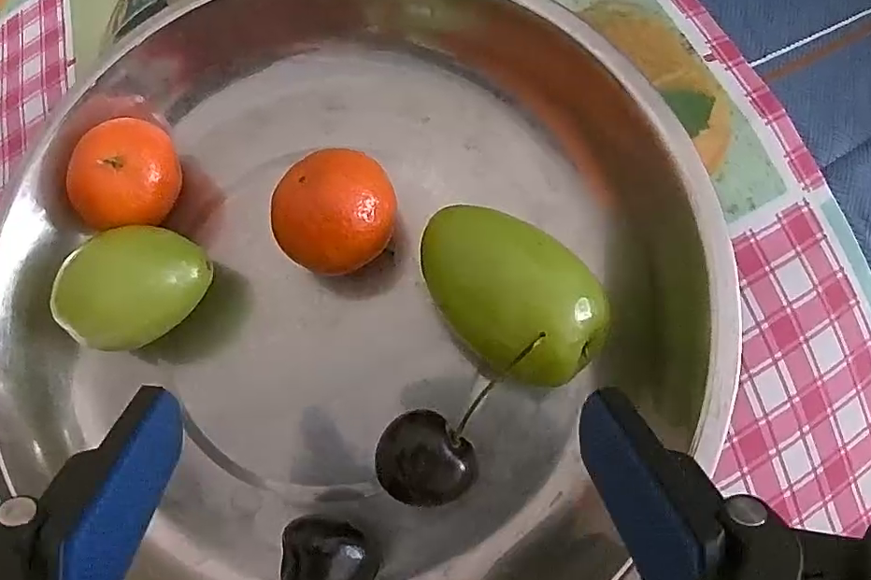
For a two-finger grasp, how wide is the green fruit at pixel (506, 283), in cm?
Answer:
Approx. 3.5cm
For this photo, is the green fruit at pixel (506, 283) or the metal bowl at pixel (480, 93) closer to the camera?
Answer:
The green fruit
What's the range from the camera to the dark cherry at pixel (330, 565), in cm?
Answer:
Approx. 13.1cm
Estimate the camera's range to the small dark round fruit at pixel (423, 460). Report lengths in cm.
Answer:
Approx. 13.6cm
